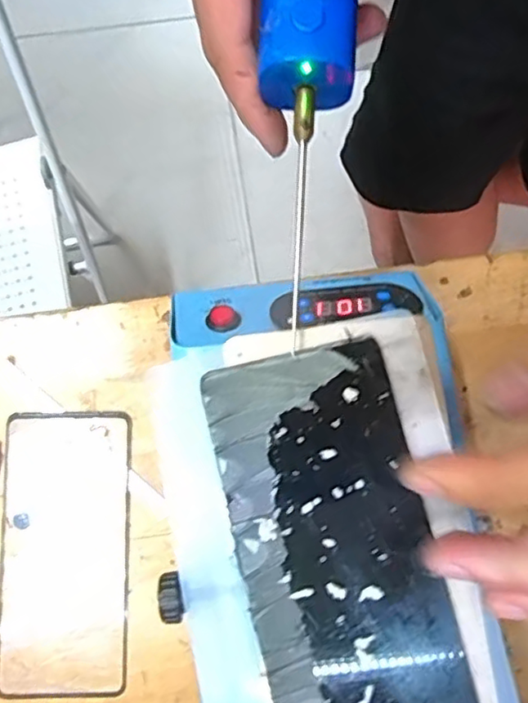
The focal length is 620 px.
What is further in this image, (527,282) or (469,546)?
(527,282)

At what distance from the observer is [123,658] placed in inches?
13.08

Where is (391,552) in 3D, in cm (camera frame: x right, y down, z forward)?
(4.5, 7.2, 22.0)

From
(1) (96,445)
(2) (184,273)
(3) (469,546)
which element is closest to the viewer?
(3) (469,546)

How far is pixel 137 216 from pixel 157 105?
22.8 cm

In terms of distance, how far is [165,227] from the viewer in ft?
3.711

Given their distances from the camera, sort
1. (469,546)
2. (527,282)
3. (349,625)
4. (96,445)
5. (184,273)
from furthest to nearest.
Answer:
(184,273)
(527,282)
(96,445)
(349,625)
(469,546)

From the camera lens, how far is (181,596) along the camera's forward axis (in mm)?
223

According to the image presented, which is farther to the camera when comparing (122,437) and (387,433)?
(122,437)

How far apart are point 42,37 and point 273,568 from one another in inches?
47.09

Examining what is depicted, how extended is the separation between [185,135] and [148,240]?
0.731 feet

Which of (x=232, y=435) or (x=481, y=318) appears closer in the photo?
(x=232, y=435)

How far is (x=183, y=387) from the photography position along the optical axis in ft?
0.765

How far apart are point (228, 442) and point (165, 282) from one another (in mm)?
901

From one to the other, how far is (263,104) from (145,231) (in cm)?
90.6

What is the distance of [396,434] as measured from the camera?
0.230 m

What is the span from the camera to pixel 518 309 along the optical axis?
38.6 centimetres

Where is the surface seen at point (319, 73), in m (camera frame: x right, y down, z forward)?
(0.020, -0.099, 0.226)

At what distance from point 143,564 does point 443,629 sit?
18.3 cm

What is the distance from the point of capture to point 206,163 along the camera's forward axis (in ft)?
3.838

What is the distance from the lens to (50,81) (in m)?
1.138

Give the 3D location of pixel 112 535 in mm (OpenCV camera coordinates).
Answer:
(-86, 105, 346)

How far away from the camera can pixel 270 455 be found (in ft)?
0.738
